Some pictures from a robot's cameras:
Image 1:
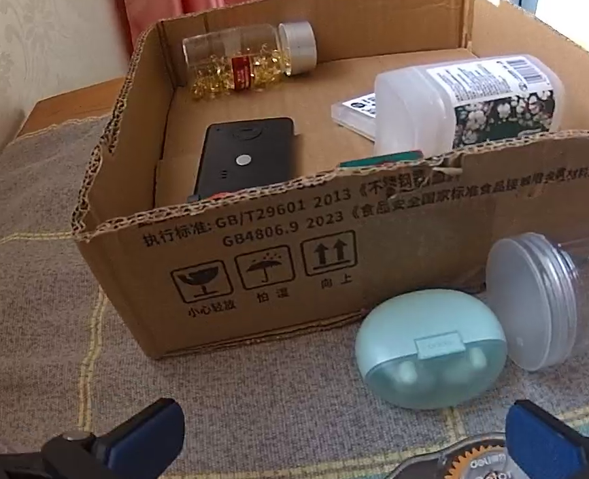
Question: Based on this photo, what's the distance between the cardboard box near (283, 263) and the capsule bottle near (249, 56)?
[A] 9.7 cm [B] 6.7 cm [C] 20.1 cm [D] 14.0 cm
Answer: [C]

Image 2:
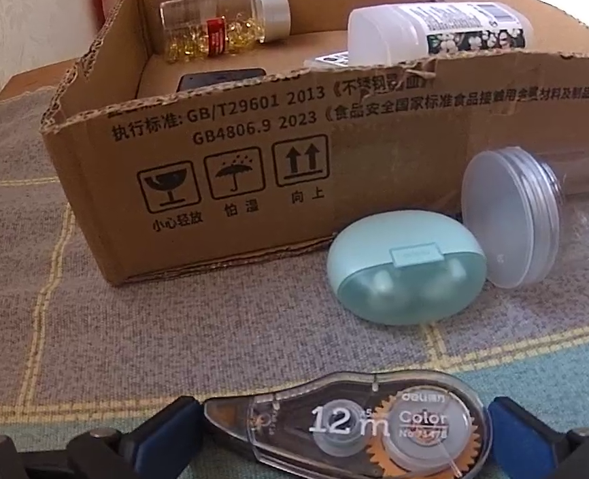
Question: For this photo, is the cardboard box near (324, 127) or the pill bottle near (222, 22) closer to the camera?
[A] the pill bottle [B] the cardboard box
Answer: [B]

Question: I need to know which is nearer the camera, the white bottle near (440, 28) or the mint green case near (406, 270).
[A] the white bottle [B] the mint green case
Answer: [B]

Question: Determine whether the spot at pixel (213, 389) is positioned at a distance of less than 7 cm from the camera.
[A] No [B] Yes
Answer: [A]

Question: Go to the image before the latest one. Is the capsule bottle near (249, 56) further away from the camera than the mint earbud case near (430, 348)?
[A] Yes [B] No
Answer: [A]

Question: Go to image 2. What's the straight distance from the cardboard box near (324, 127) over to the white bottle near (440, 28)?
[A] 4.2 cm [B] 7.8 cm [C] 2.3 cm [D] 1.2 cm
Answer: [B]

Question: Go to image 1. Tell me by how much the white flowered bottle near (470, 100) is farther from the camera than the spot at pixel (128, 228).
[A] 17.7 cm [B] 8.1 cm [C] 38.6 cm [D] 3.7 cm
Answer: [D]

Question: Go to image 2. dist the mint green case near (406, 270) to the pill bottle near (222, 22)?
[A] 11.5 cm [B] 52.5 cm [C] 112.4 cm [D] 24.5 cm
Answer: [D]

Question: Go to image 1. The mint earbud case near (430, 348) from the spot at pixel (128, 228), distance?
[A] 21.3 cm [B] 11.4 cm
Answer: [B]

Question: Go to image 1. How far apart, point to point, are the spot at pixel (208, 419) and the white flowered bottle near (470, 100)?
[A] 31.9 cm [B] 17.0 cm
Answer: [B]

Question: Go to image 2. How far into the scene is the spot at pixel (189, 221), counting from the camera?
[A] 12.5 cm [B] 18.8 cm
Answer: [B]

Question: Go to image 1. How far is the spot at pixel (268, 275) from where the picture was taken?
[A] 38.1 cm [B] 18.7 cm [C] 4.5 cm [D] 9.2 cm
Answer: [B]

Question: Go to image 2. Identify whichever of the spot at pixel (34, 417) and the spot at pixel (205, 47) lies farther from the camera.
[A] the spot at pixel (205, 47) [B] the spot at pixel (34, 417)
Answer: [A]

